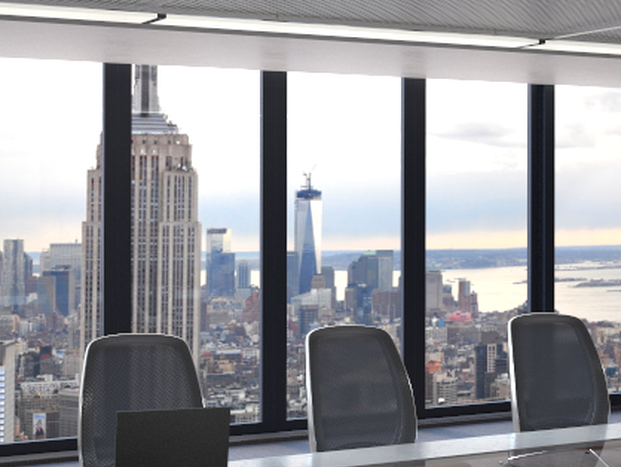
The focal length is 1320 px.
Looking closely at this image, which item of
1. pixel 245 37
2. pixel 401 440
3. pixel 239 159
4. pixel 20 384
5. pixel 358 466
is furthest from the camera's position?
pixel 239 159

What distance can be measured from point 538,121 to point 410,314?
186 centimetres

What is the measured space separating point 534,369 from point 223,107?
3.77m

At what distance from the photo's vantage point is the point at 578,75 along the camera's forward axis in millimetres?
9177

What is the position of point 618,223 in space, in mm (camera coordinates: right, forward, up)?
(2455, 10546, 79)

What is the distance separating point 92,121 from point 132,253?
91 cm

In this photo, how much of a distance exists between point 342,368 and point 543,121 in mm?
5316

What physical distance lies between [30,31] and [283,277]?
307 cm

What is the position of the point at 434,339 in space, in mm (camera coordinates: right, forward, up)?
(920, 9824, -786)

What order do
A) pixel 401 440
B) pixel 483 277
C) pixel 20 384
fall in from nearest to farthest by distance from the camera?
pixel 401 440
pixel 20 384
pixel 483 277

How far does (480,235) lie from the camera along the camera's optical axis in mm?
9996

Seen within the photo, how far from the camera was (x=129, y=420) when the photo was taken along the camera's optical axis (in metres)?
4.13

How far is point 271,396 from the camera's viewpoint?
919cm

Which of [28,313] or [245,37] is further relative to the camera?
[28,313]

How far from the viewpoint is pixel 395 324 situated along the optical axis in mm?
9668

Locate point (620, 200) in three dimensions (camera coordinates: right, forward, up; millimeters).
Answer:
(2469, 10548, 269)

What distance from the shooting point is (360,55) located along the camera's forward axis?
7.90 meters

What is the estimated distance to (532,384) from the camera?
5859mm

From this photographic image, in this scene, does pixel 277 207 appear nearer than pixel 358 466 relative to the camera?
No

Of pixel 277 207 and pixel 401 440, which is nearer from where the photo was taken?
pixel 401 440

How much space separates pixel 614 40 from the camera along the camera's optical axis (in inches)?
201

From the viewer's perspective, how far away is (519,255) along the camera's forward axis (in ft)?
33.4

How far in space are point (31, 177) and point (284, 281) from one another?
1934mm
